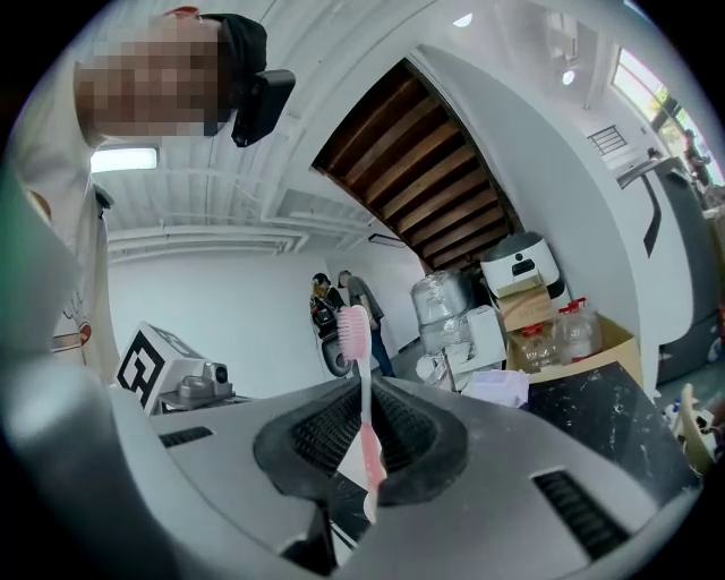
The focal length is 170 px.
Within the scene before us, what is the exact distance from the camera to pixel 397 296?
12.467 ft

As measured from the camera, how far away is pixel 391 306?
11.781 ft

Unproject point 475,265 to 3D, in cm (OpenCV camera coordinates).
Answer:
(152.5, -34.8, 213.5)

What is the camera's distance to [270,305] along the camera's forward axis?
7.051 feet

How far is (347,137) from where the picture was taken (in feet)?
4.23

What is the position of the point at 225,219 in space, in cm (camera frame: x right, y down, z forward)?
(-178.3, -91.2, 173.0)

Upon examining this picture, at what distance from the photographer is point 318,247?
114.15 inches

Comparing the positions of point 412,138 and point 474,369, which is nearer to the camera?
point 474,369

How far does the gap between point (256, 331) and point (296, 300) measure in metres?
0.70

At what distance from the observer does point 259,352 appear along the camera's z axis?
1887mm

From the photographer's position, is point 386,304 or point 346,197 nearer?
point 346,197

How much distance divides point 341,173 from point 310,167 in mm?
335

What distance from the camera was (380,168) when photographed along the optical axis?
152.9 centimetres

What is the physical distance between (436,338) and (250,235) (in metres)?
2.44

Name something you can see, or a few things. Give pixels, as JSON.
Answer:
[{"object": "toothbrush", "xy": [354, 329]}]

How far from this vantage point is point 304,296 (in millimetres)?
2495

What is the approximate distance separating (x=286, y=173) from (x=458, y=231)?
2102mm

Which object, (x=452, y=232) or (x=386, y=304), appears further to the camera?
(x=386, y=304)
